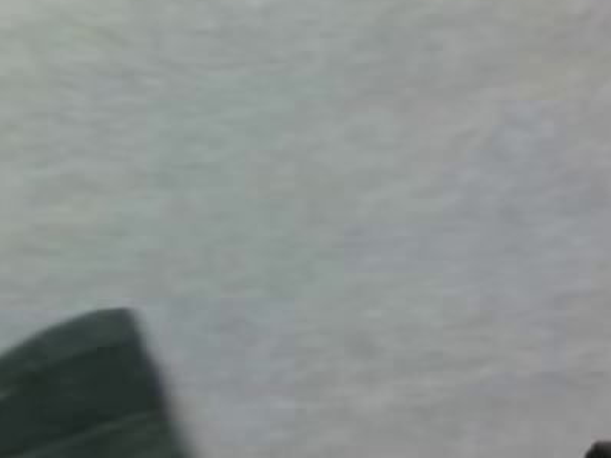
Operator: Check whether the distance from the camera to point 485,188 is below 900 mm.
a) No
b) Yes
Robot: b
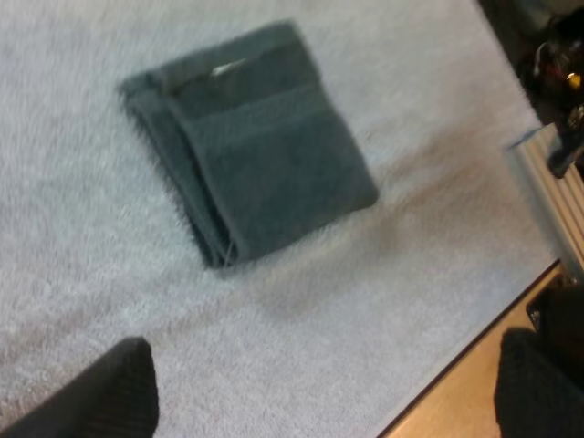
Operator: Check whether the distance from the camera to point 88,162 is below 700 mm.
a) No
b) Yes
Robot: b
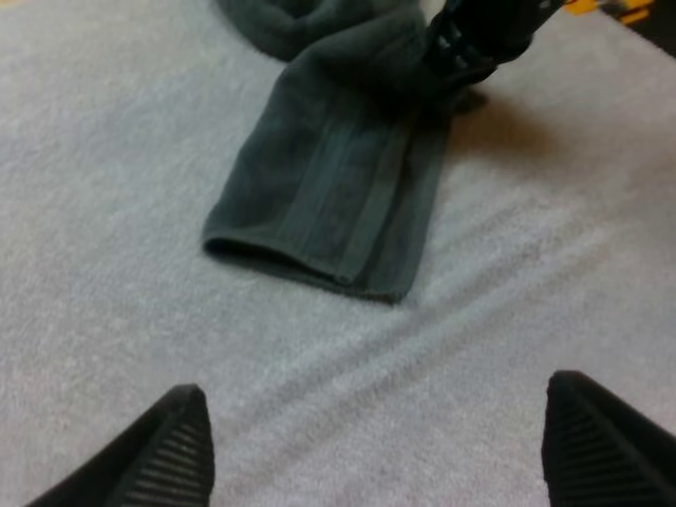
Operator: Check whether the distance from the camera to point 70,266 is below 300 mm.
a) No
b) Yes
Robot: a
